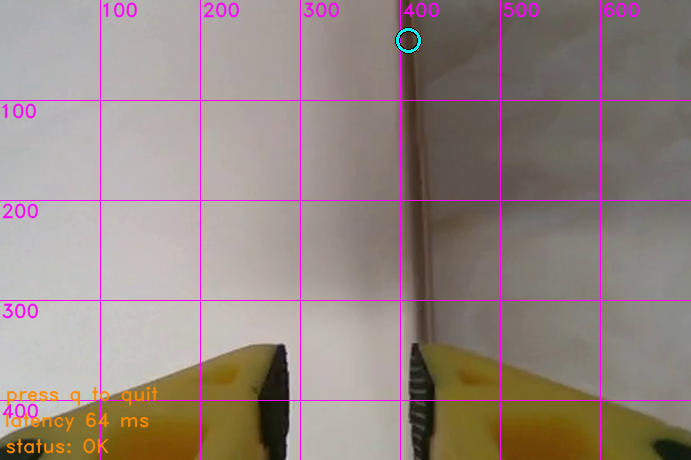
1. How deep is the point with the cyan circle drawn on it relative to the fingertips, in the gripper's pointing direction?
8.5 centimetres
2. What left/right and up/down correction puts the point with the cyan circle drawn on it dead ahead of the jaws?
Right by 1.5 centimetres, up by 2.7 centimetres
